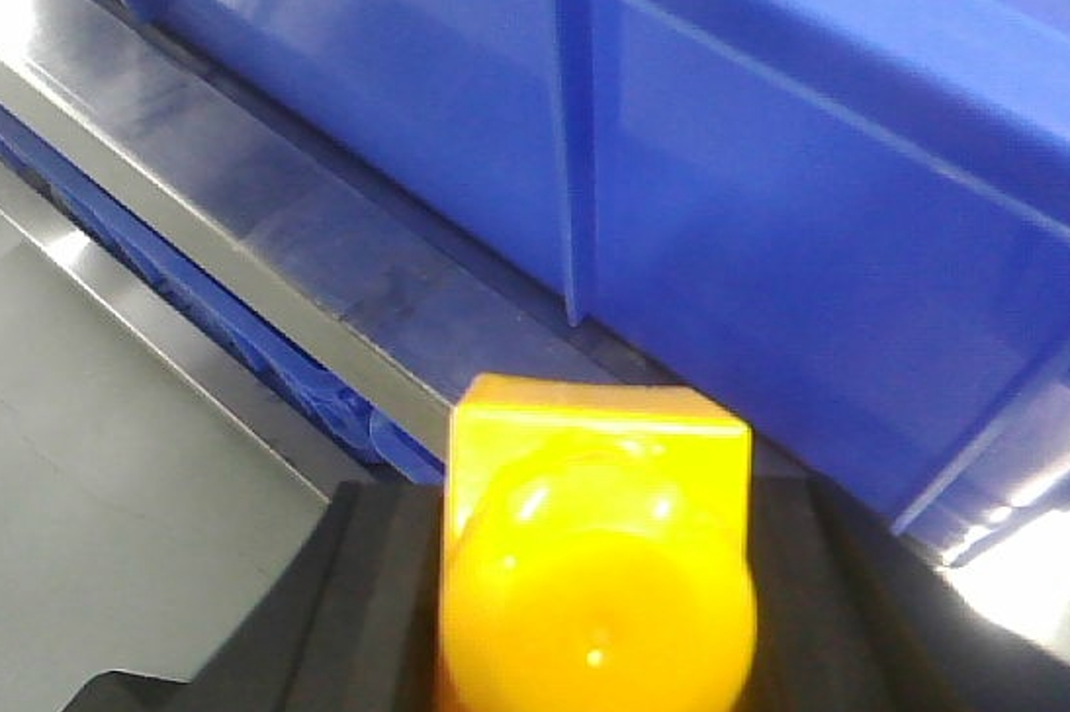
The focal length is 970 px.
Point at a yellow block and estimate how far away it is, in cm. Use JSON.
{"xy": [597, 619], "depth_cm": 8.1}
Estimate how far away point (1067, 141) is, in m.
0.121
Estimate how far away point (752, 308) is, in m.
0.219
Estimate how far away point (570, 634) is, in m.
0.081
